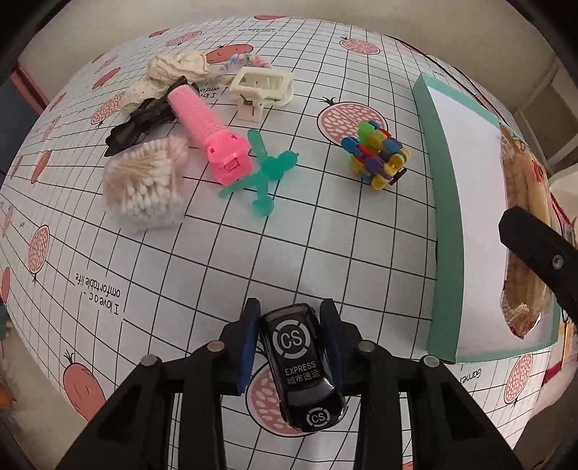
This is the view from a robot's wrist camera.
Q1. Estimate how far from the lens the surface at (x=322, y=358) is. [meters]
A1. 0.102 meters.

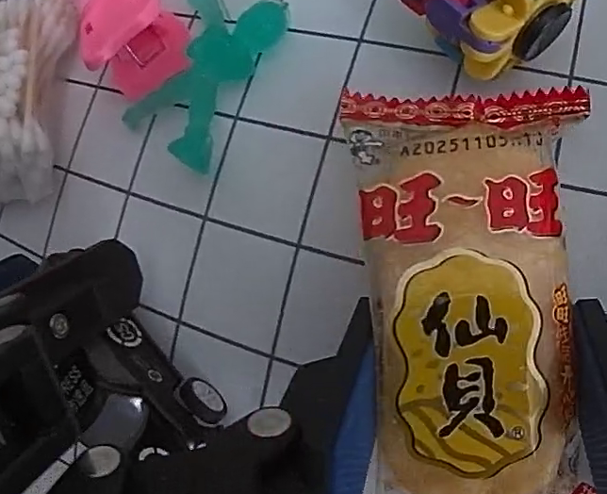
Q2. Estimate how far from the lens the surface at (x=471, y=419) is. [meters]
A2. 0.102 meters.

